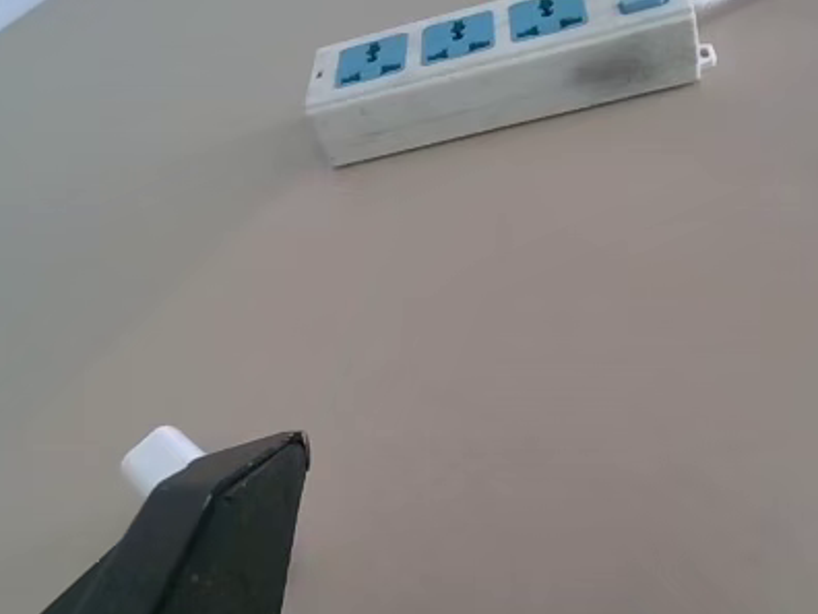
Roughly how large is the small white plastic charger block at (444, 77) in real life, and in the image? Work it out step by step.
True span ≈ 16.3 cm
Opposite edges: (309, 111), (693, 15)
Span in the image = √((693 - 309)² + (111 - 15)²) = 396 px
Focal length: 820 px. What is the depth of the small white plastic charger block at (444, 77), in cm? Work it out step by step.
Depth = focal length · true span / span in the image = 820 · 16.3 / 396 = 33.8 cm
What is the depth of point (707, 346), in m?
0.258
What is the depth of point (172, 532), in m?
0.069
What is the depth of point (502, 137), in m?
0.351
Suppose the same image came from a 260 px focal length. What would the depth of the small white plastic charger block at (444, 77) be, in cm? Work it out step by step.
Depth = focal length · true span / span in the image = 260 · 16.3 / 396 = 10.7 cm
